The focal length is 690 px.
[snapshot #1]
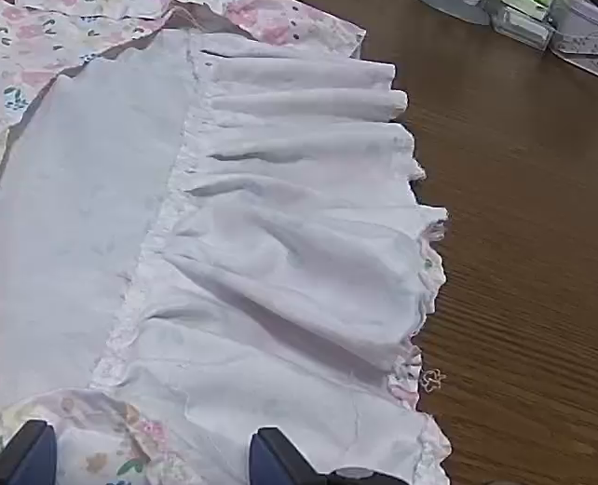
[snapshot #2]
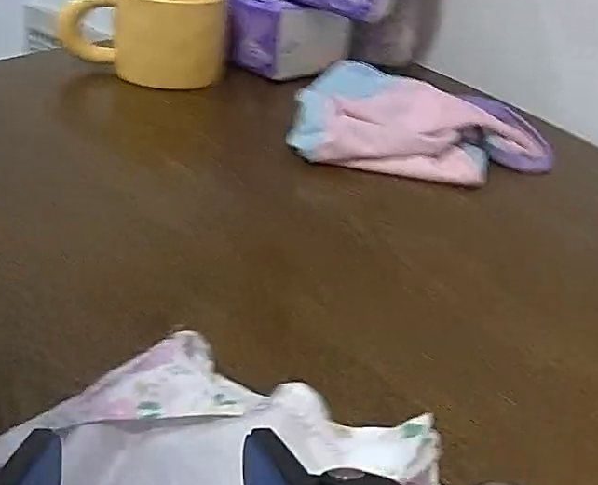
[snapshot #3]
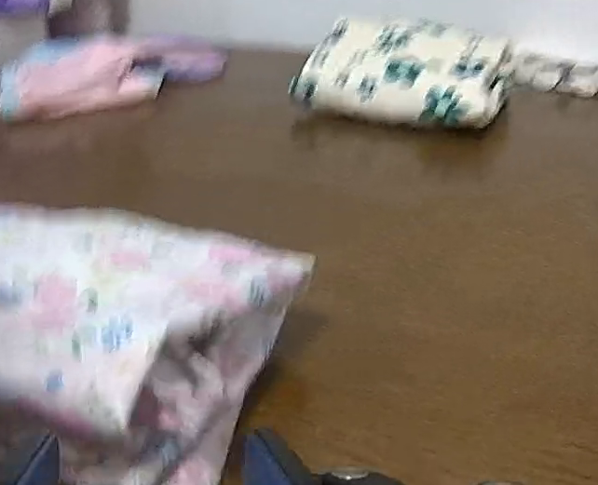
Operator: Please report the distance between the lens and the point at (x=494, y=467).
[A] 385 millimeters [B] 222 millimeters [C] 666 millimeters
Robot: B
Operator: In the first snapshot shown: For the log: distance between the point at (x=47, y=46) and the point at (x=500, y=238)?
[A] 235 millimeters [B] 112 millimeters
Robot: A
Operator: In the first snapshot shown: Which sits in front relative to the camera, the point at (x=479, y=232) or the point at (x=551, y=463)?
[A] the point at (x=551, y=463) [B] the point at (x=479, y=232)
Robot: A
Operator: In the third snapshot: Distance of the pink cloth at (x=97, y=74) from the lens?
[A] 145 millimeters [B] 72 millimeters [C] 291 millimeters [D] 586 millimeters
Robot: D
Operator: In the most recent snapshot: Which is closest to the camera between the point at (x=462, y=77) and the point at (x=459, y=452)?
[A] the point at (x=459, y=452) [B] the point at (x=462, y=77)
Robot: A
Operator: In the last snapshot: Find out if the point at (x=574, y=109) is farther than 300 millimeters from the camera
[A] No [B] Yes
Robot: B
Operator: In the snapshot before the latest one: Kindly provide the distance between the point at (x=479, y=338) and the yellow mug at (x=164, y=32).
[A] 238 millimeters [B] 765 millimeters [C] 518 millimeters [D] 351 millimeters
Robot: D
